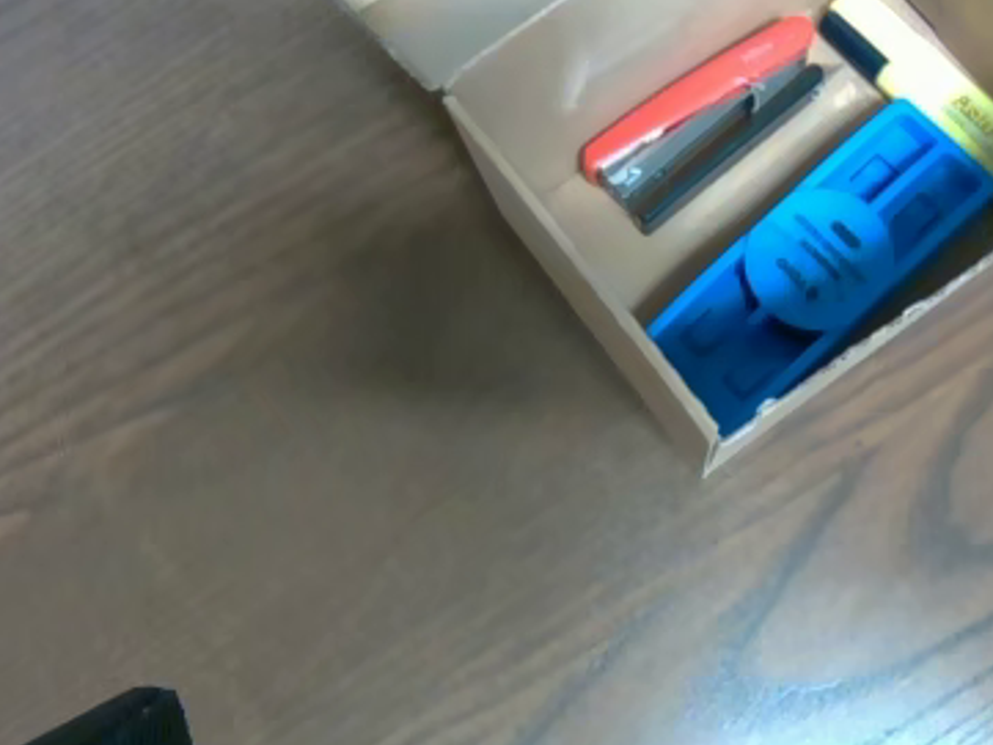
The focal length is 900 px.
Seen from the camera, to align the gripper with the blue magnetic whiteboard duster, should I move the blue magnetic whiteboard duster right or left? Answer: left
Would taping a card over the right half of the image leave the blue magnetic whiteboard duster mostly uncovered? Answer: no
